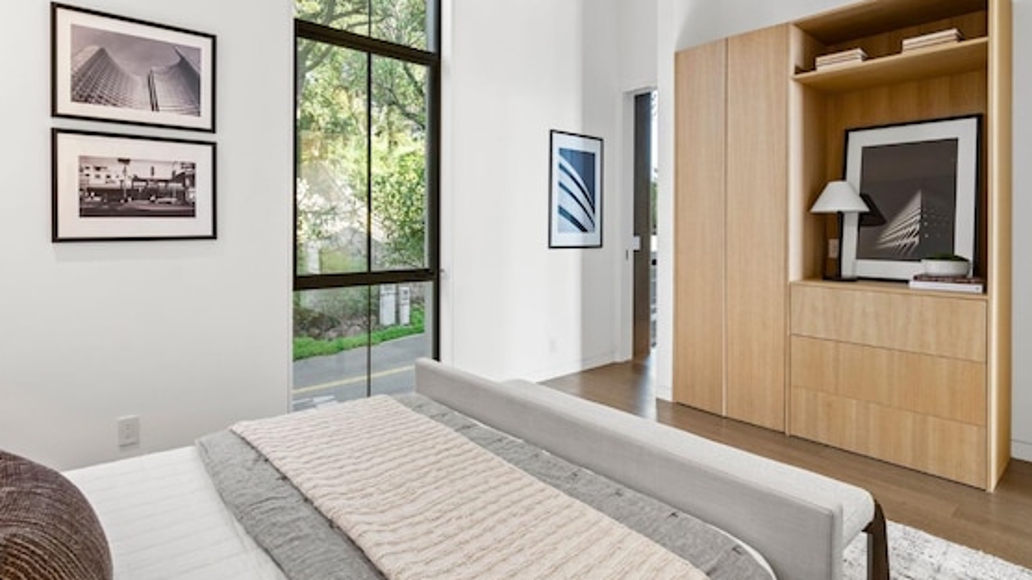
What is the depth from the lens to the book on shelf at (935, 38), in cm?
281.2
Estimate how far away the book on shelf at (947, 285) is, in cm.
278.9
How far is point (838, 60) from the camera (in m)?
3.16
